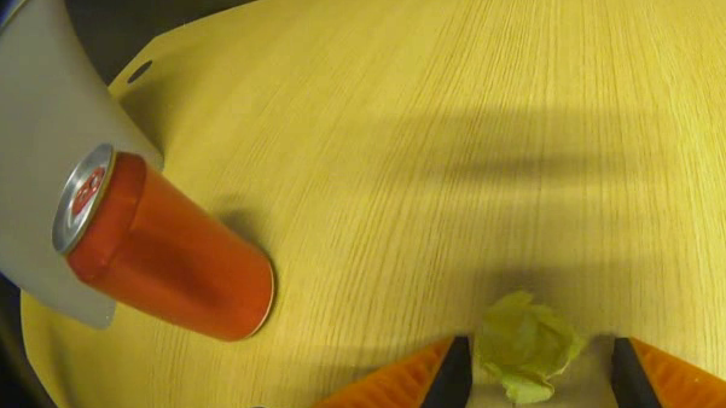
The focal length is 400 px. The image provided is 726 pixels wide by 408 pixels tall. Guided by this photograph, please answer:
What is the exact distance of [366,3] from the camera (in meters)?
0.36

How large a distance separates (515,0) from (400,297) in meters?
0.28

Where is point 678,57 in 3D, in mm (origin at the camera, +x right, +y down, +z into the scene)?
(192, -113, 167)

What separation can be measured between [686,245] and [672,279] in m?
0.02

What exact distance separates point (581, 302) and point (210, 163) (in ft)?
0.89

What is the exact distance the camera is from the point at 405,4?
1.068ft

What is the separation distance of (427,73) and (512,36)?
2.79 inches

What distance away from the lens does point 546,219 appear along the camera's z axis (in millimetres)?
149

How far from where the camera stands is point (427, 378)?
4.32 inches

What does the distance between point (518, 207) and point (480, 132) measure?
2.23 inches

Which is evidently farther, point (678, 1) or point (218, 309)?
point (678, 1)

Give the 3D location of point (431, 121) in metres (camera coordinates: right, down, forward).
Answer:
(0.037, -0.053, 0.211)

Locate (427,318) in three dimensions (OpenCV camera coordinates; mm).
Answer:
(23, 52, 149)

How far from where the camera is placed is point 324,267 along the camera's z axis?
184mm

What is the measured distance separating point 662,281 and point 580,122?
10.4 centimetres

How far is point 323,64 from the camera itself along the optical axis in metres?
0.30

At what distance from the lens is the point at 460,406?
4.57 inches

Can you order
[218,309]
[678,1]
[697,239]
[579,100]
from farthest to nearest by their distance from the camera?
[678,1]
[579,100]
[218,309]
[697,239]

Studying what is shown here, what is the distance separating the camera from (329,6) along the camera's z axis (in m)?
0.39

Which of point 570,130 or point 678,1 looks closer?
point 570,130

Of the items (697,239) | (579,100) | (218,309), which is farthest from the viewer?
(579,100)

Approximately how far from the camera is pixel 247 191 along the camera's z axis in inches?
9.52

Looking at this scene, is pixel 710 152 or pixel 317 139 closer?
pixel 710 152
